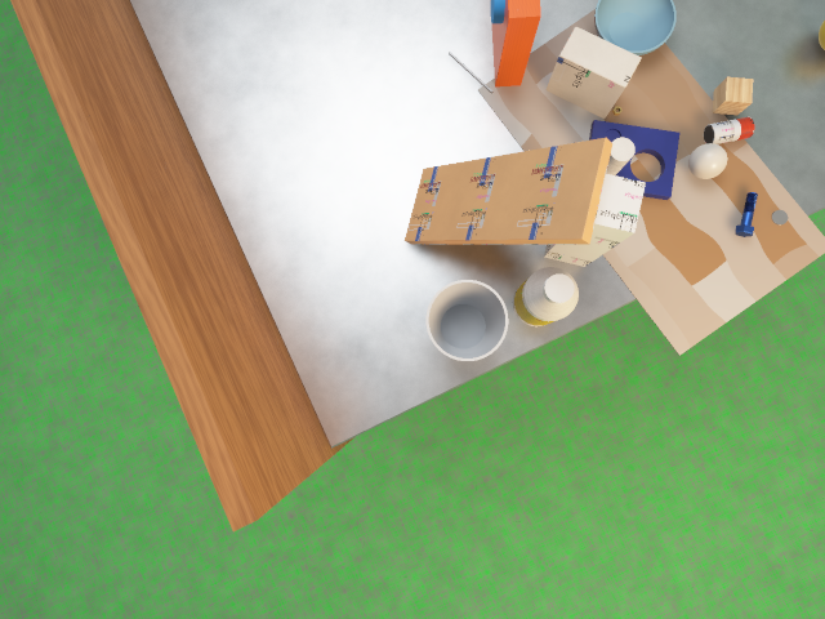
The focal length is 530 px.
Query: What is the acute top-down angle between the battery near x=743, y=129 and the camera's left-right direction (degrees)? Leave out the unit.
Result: 10
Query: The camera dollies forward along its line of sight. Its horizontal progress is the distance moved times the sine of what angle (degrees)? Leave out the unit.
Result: 7
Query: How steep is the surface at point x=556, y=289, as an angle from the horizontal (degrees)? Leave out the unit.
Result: 0
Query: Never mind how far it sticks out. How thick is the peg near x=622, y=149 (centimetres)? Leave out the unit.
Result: 2.9
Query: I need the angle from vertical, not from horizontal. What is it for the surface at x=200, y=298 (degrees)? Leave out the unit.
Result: 0
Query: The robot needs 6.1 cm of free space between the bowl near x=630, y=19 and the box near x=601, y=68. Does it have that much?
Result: No
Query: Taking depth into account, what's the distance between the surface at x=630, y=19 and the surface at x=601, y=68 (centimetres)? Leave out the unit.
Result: 15.2
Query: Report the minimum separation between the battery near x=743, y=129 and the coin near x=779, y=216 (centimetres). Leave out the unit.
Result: 9.8
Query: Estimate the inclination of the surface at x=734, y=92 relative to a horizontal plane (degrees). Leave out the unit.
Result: 0
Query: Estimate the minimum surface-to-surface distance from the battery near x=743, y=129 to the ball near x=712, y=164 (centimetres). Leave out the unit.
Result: 0.7
